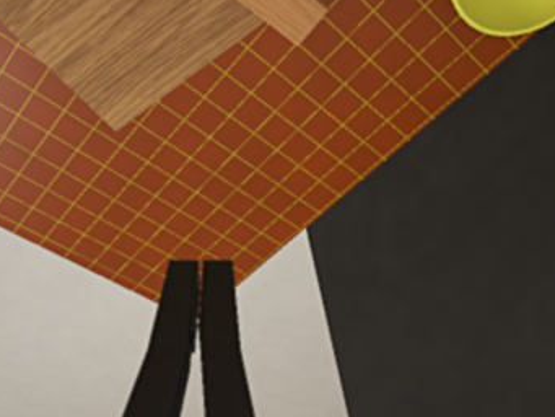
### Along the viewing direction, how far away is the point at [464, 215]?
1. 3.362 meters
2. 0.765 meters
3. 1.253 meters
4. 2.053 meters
2

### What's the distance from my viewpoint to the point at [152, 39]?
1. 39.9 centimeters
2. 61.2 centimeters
1

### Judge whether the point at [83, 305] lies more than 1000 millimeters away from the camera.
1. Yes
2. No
1

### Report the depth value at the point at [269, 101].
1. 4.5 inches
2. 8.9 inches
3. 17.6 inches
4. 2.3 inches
3

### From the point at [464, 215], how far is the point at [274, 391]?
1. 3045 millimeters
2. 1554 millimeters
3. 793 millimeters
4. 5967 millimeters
2

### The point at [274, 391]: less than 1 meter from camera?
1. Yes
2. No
2

